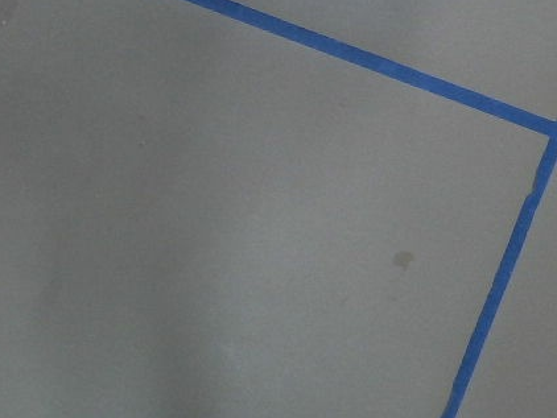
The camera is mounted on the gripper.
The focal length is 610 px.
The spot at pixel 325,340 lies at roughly 40.8 centimeters from the camera.
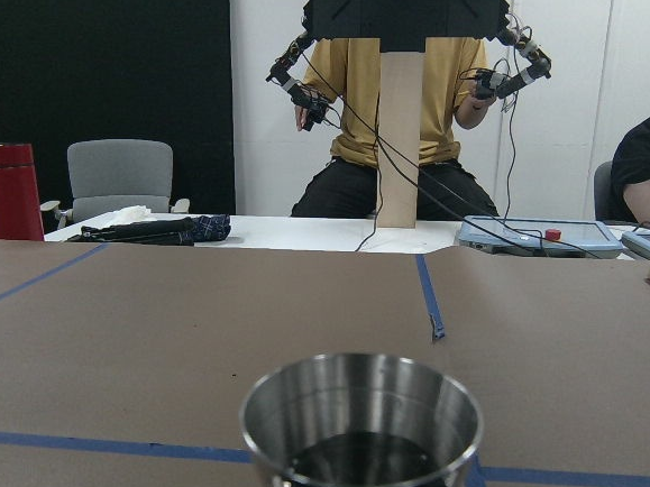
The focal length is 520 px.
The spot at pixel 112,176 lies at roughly 228.7 centimeters from the camera.
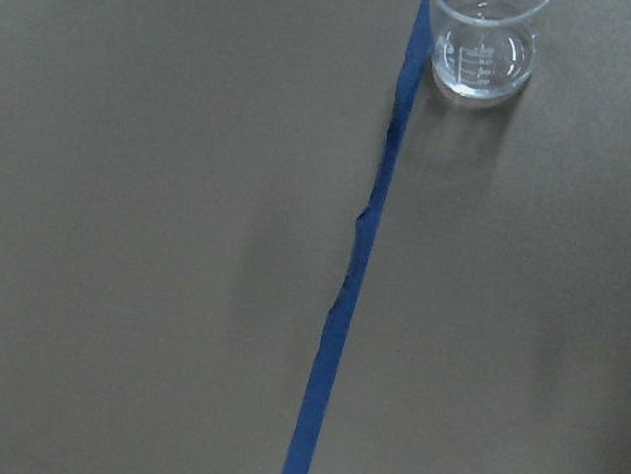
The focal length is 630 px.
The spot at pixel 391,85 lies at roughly 28.4 centimeters from the camera.
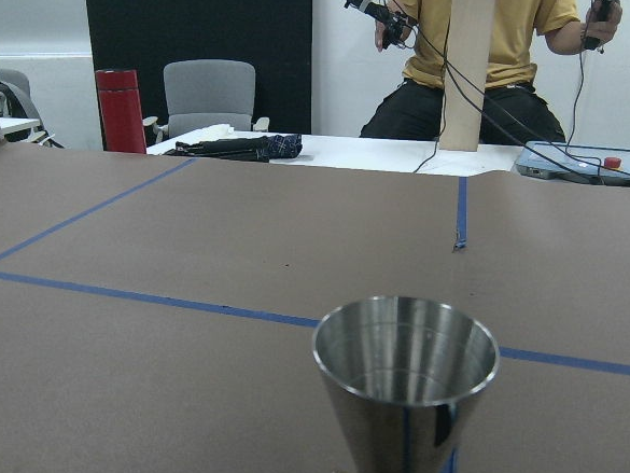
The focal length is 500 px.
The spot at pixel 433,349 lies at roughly 15.1 centimeters from the camera.
